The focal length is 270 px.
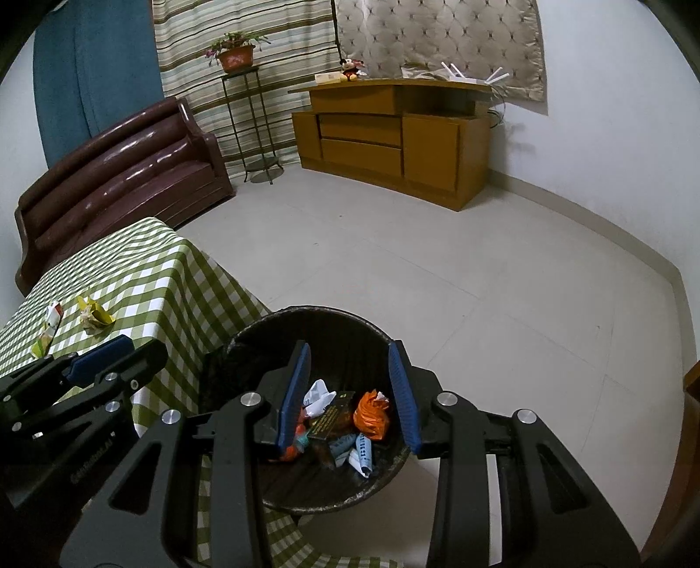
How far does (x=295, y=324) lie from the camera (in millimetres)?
270

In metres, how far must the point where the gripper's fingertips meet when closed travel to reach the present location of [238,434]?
0.08

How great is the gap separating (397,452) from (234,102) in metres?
2.06

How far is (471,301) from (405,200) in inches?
27.45

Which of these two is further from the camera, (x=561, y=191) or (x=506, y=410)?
(x=561, y=191)

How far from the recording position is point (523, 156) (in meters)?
1.10

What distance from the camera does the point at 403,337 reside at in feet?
2.41

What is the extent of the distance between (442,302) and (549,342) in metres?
0.37

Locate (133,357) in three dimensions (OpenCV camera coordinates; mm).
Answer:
(-105, 35, 96)

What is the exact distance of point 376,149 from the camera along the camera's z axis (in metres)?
1.26

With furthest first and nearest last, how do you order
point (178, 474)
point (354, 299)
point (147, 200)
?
point (147, 200) > point (354, 299) > point (178, 474)

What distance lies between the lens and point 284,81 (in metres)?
1.49

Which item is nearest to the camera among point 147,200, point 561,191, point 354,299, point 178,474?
point 178,474

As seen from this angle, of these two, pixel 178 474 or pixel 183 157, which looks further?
pixel 183 157

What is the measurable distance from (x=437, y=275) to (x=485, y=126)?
0.83 m

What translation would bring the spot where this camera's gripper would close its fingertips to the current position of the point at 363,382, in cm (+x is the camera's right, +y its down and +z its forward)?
(1.2, 6.9, 14.9)

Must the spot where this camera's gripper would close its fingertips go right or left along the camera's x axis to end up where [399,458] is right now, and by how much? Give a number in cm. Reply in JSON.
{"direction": "right", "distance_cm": 3.4}

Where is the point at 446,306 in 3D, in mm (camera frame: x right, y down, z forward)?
(293, 70, 794)

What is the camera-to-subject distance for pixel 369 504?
1.393 ft

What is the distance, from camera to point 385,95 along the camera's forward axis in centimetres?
98.1

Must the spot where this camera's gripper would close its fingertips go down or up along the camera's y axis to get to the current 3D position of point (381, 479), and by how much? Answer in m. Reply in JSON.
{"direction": "down", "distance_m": 0.105}

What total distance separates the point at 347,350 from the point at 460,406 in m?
0.21

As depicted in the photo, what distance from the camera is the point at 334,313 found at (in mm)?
260

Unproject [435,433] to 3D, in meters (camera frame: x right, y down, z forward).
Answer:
(0.023, 0.042, 0.065)

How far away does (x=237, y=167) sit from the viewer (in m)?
1.74

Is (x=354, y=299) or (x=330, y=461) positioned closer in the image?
(x=330, y=461)

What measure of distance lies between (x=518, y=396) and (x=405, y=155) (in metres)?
1.09
